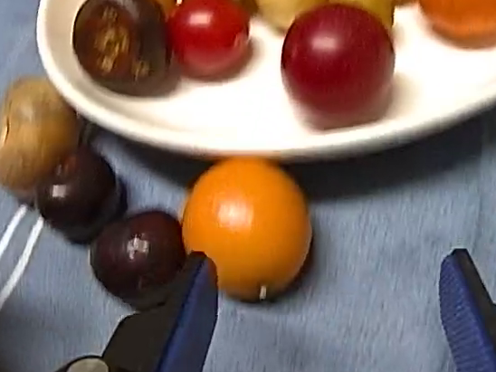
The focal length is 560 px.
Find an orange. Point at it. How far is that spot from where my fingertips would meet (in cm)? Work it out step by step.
Where the fingertips would meet: at (335, 278), depth ≈ 12.9 cm
Orange: at (245, 227), depth ≈ 14.4 cm
Ahead = object depth - fingertip depth = 14.4 - 12.9 = 1.5 cm
Right of the fingertips ≈ -2.4 cm
Down from the fingertips ≈ -0.9 cm
Total distance = √(ahead² + right² + down²) = √(1.5² + (-2.4)² + (-0.9)²) = 3.0 cm
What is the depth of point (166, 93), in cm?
21.6
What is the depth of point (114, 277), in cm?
15.2
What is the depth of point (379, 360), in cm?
14.3
